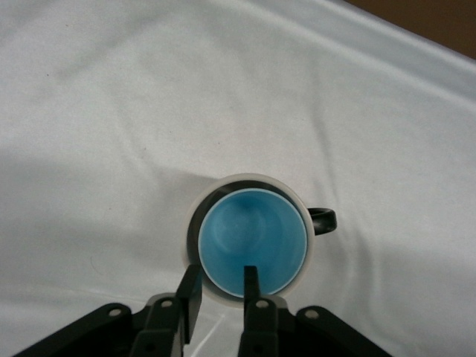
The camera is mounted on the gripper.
Relative move from jaws to the cloth at (x=112, y=111)?
A. right 10.7 cm; up 11.7 cm; forward 10.8 cm
B. left 10.7 cm; down 11.7 cm; forward 10.8 cm
C. left 10.7 cm; up 11.7 cm; forward 10.8 cm
D. right 10.7 cm; down 11.7 cm; forward 10.8 cm
C. left 10.7 cm; up 11.7 cm; forward 10.8 cm
The mug at (x=297, y=199) sits on which side of the fingers, left or right?
A. right
B. left
A. right
Need the vertical delta between the gripper's pointing axis and the mug at (x=297, y=199) in tool coordinates.
A. down 4.6 cm
B. up 4.6 cm
B. up 4.6 cm
